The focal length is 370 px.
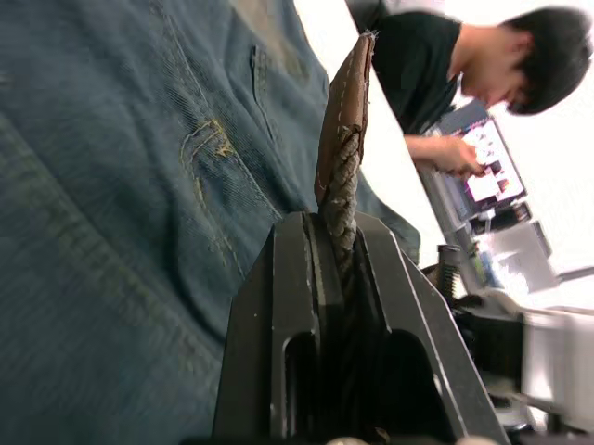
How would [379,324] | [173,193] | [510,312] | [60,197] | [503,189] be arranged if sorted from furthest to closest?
[503,189] → [510,312] → [173,193] → [60,197] → [379,324]

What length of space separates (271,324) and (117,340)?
0.250 ft

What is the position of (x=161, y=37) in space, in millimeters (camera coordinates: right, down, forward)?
(-60, -81, 163)

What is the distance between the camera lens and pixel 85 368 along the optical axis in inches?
4.05

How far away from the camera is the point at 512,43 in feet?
2.72

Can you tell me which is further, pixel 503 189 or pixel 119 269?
pixel 503 189

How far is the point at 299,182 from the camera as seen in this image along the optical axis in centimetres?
23.6

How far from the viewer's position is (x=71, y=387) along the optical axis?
99 millimetres

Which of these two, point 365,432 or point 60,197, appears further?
point 60,197

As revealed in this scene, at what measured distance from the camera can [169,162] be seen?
0.15 m

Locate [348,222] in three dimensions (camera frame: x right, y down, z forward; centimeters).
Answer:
(1.0, 0.1, 7.2)

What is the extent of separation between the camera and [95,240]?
0.381 feet

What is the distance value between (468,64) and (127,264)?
962 mm

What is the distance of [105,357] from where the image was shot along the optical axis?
10.8 centimetres

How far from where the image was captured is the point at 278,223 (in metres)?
0.08

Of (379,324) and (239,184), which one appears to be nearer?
(379,324)

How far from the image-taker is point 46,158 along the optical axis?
110 mm

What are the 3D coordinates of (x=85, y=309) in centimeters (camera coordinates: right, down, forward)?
(-6.2, 2.6, 10.8)

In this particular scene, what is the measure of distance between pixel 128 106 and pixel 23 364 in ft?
0.30

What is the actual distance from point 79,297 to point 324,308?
8.2 cm

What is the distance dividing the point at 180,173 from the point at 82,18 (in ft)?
0.21

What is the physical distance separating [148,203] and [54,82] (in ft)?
0.16

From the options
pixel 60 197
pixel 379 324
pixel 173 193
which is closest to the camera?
pixel 379 324
